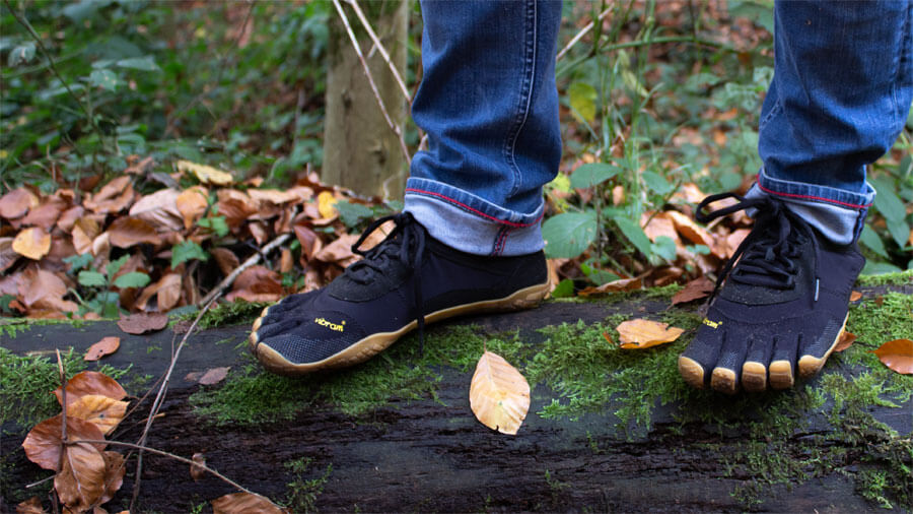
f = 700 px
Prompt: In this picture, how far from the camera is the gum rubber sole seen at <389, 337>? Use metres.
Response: The depth is 0.58 metres.

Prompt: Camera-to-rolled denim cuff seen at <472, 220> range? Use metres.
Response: About 0.60 metres.

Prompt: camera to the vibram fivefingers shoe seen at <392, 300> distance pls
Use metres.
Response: I'd estimate 0.59 metres.

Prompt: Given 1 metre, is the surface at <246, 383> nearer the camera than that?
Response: yes

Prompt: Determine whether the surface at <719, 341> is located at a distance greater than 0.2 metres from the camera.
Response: yes

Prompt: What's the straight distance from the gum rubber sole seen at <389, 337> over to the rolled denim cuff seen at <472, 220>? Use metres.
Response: Somewhere around 0.12 metres.

